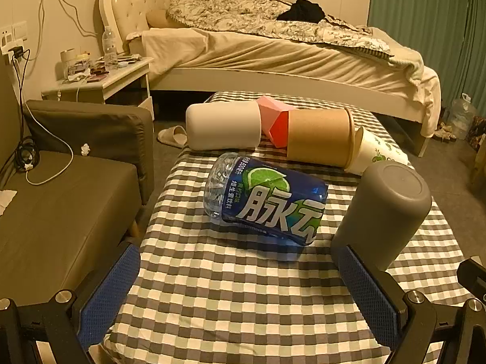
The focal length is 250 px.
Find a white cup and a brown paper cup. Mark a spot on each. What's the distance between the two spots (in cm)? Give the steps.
White cup: pixel (223, 125), depth ≈ 33.3 cm
Brown paper cup: pixel (320, 137), depth ≈ 30.4 cm
Gap in the image plane ≈ 12.7 cm
Depth gap = 33.3 - 30.4 = 2.9 cm
Straight-line distance = √(gap in the image plane² + depth gap²) = √(12.7² + 2.9²) = 13.0 cm
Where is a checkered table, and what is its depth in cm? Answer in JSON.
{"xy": [248, 301], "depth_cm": 19.1}
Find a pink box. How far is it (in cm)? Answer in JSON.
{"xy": [276, 125], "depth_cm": 36.0}
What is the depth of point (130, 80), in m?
1.04
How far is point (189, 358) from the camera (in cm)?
14.7
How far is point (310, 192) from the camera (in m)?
0.21
